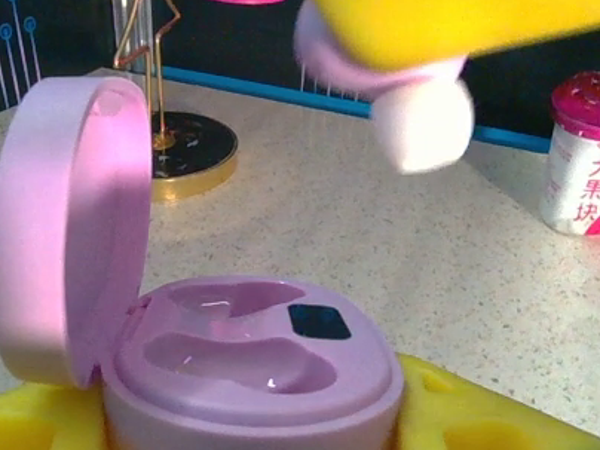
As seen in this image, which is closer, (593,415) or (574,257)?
(593,415)

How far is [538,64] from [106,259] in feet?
2.10

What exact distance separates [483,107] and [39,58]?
1.733 feet

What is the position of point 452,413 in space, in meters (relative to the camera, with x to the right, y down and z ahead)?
(0.018, 0.022, 0.072)

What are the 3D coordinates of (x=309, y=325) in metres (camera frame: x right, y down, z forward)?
(0.001, 0.014, 0.081)

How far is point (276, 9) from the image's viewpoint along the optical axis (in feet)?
2.34

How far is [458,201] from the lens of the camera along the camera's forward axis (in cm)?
52.0

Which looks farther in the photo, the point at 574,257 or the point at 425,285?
the point at 574,257

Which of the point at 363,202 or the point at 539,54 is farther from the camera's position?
the point at 539,54

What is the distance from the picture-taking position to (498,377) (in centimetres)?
35.1

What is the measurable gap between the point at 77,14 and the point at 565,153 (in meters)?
0.58

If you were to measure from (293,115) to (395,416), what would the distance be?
0.61 meters

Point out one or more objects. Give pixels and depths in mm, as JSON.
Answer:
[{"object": "lid", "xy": [58, 227], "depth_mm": 54}, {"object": "open purple charging case", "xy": [251, 398], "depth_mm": 62}]

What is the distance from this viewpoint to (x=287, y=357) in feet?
0.24

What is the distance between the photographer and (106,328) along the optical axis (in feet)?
0.26

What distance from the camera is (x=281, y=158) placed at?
0.57 m

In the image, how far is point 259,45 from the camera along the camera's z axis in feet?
2.45

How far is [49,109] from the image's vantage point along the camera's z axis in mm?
59
